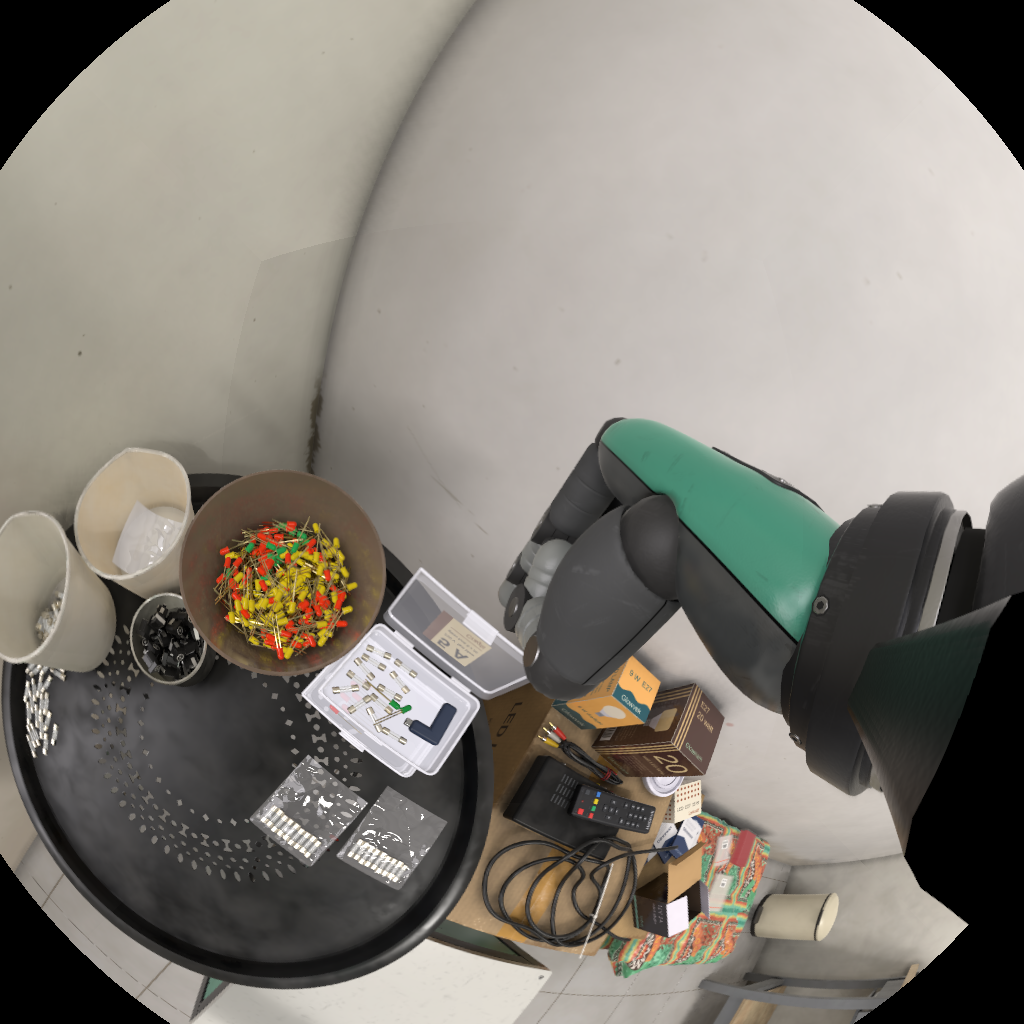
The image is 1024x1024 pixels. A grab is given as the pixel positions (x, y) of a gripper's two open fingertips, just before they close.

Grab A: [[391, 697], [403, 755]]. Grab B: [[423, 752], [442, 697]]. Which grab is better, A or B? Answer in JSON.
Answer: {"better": "B", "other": "blocked"}

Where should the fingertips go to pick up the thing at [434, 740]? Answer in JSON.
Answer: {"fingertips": [[416, 756], [432, 687]]}

